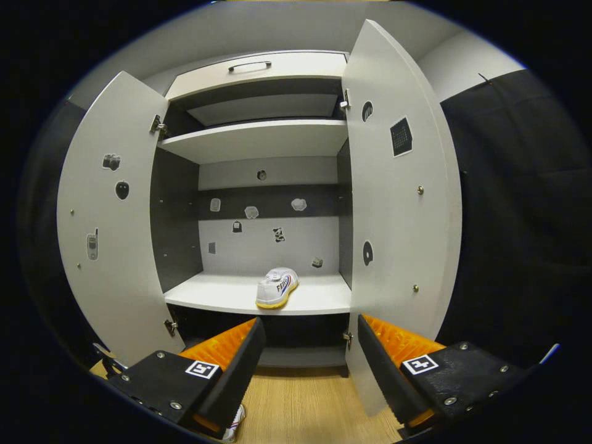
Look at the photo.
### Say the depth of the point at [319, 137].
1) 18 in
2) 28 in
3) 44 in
1)

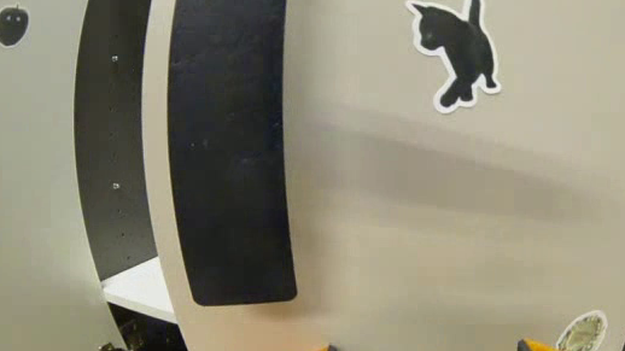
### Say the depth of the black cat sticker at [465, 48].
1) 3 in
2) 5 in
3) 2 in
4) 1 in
2)

